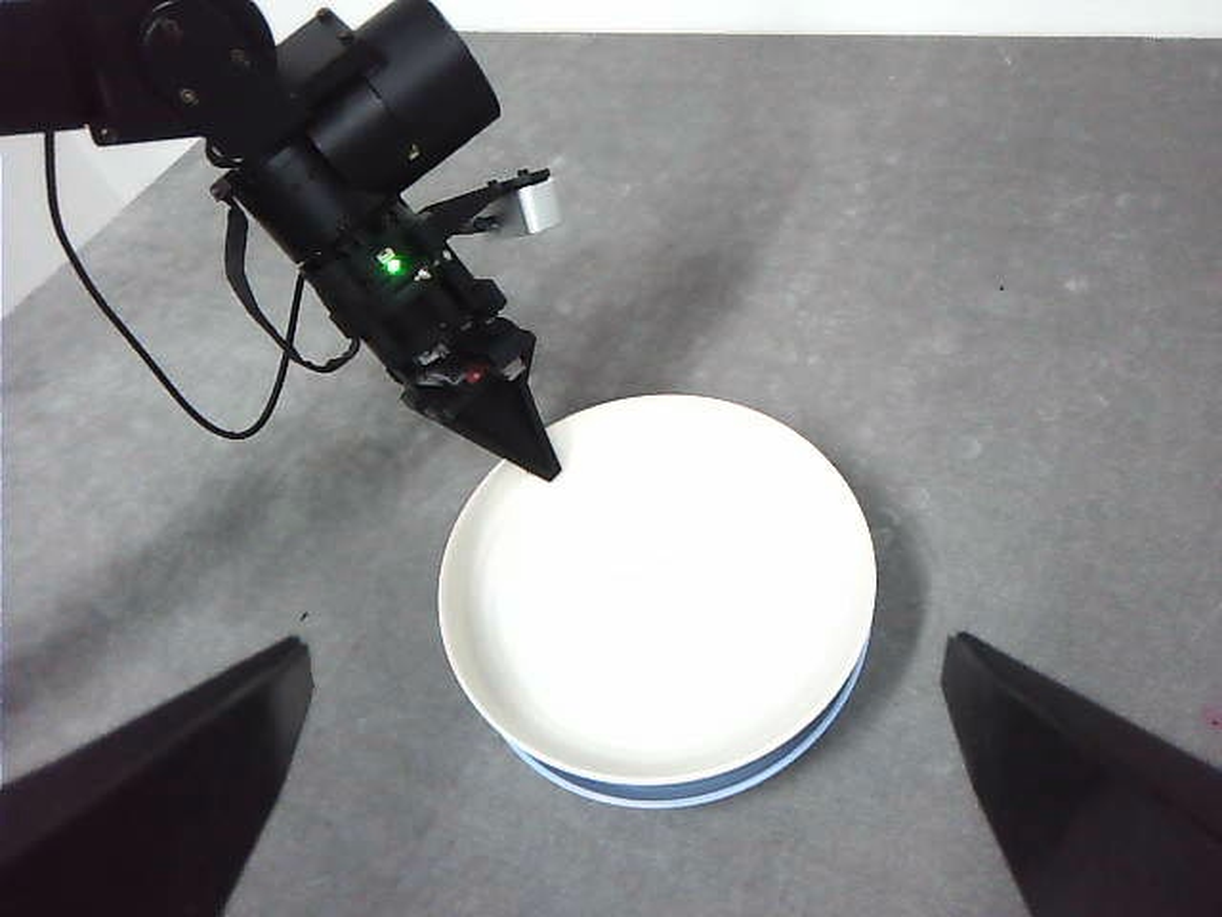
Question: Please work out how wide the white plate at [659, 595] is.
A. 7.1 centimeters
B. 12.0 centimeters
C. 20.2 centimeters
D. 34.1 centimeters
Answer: C

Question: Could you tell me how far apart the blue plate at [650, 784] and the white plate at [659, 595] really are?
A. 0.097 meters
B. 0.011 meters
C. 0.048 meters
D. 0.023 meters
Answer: A

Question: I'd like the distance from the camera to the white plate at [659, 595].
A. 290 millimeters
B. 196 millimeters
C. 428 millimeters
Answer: C

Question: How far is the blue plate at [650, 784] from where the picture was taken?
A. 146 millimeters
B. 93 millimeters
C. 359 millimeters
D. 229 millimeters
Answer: C

